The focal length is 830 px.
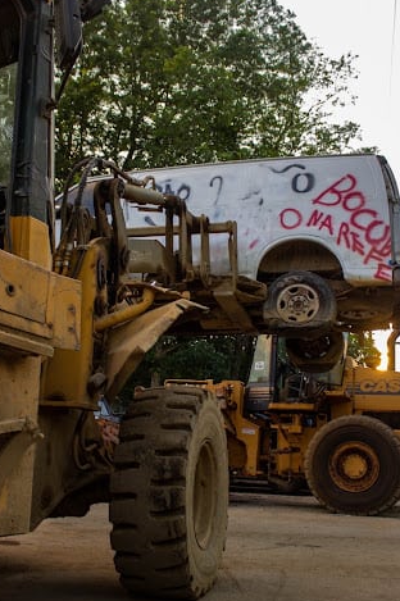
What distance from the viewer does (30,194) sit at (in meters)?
3.50

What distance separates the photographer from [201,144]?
1915cm

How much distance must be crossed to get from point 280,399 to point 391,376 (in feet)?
5.56

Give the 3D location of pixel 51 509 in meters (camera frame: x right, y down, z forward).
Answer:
(-0.74, 1.04, 4.12)

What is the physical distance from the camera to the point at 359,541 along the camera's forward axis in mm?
7561

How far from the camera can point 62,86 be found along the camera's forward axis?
3.59 metres

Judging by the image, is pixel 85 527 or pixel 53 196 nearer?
pixel 53 196

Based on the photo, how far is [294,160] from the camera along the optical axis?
345 inches

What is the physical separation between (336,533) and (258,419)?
4.41 metres

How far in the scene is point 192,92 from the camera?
19.6m

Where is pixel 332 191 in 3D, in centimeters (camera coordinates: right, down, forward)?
(135, -111, 853)

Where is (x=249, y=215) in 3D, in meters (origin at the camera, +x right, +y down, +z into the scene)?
(0.51, -0.88, 8.70)

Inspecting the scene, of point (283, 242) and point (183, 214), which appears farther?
point (283, 242)

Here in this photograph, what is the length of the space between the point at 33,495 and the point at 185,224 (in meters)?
3.82

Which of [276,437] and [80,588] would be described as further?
[276,437]

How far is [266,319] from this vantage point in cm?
841

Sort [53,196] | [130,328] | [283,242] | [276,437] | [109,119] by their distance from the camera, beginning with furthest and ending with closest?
1. [109,119]
2. [276,437]
3. [283,242]
4. [130,328]
5. [53,196]

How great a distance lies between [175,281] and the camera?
25.4ft

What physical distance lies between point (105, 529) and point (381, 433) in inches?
164

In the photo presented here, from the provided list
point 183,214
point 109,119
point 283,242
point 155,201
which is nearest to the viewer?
point 155,201

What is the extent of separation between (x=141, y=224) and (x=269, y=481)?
17.8ft

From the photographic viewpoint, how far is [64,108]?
1526 centimetres

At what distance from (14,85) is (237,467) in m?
9.52
